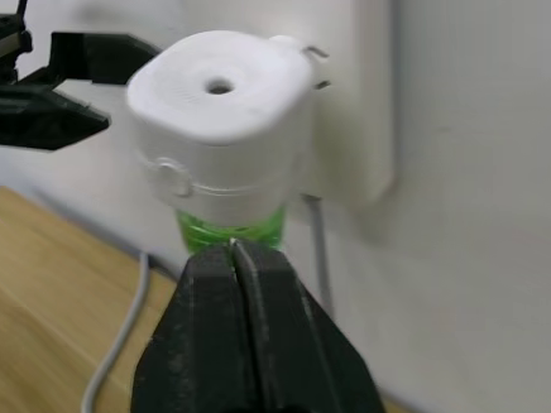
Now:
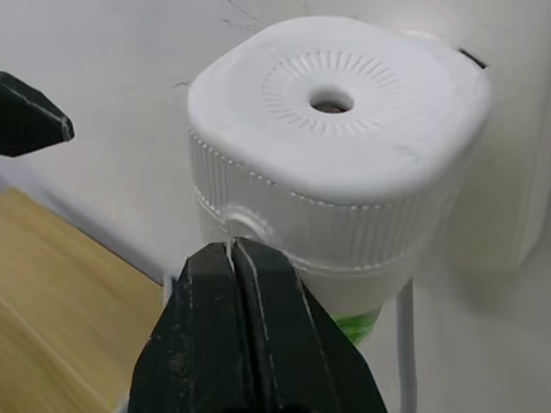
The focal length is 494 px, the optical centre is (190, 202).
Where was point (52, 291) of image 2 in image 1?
[42, 272]
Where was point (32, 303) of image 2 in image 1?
[24, 284]
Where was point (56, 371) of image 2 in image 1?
[48, 338]
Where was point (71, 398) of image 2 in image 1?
[63, 358]
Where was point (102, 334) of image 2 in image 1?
[88, 304]
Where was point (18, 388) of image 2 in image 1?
[16, 354]
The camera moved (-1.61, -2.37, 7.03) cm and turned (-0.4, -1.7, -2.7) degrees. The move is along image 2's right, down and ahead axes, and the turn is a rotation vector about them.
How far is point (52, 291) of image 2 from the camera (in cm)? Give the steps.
Same point in image 1: (42, 272)
Lens distortion: small
Without the rotation = (42, 272) rotated by (0.4, 1.7, 2.7) degrees = (55, 261)
Shift in y = 261 − 291 = -30 px
Pixels from centre = 261 − 202 = 59 px
Depth = (focal length × move down − pixels from centre × move ahead) ÷ shift = (494 × (-2.37) − 59 × 7.03) ÷ (-30) = (-1170.78 − 414.77) ÷ (-30) = -1585.55 ÷ (-30) = 52.9 cm
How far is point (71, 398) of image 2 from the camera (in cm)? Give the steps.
Same point in image 1: (63, 358)
Lens distortion: small
Without the rotation = (63, 358) rotated by (0.4, 1.7, 2.7) degrees = (72, 347)
Shift in y = 347 − 398 = -51 px
Pixels from centre = 347 − 202 = 145 px
Depth = (focal length × move down − pixels from centre × move ahead) ÷ shift = (494 × (-2.37) − 145 × 7.03) ÷ (-51) = (-1170.78 − 1019.35) ÷ (-51) = -2190.13 ÷ (-51) = 42.9 cm
